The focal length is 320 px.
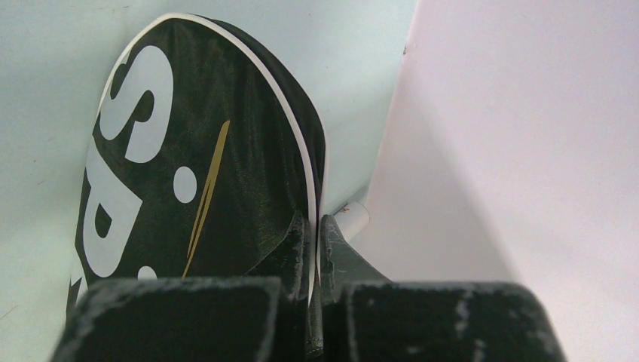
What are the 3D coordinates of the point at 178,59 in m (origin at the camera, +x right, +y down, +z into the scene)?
(-0.080, -0.068, 0.178)

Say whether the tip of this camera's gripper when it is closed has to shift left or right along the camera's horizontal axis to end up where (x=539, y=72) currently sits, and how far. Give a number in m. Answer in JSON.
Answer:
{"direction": "right", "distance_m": 0.337}

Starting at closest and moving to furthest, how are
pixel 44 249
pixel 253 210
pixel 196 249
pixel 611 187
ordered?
pixel 253 210, pixel 196 249, pixel 44 249, pixel 611 187

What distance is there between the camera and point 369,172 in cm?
78.7

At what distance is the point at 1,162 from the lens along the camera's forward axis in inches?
8.78

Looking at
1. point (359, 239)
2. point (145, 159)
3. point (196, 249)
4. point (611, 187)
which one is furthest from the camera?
point (359, 239)

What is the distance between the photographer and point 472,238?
28.77 inches

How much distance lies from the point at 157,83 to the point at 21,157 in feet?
0.434

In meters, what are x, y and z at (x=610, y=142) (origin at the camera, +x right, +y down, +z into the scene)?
(0.429, -0.059, 0.476)

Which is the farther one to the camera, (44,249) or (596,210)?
(596,210)

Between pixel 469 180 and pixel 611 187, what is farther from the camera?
pixel 469 180

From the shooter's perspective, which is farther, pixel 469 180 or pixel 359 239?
pixel 359 239

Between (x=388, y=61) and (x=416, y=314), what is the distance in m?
0.593

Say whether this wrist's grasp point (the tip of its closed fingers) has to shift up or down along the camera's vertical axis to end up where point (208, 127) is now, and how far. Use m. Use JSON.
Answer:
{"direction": "up", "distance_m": 0.046}

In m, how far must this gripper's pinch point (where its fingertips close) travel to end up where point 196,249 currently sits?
0.077

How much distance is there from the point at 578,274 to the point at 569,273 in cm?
1.4

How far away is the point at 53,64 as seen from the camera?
0.217 meters

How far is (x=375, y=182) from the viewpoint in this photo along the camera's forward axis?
2.771ft

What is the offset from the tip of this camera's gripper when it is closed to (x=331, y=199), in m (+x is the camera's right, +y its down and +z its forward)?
(0.022, 0.020, 0.545)

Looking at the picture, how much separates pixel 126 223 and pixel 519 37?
1.860ft

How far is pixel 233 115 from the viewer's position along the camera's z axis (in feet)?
0.521

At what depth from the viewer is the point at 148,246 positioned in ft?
0.676

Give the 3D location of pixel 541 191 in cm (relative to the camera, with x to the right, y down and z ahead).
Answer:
(39.5, 1.8, 57.7)

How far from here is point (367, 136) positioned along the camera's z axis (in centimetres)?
66.7

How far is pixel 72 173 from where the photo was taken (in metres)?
0.262

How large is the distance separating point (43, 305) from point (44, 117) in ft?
0.626

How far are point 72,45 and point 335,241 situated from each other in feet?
0.778
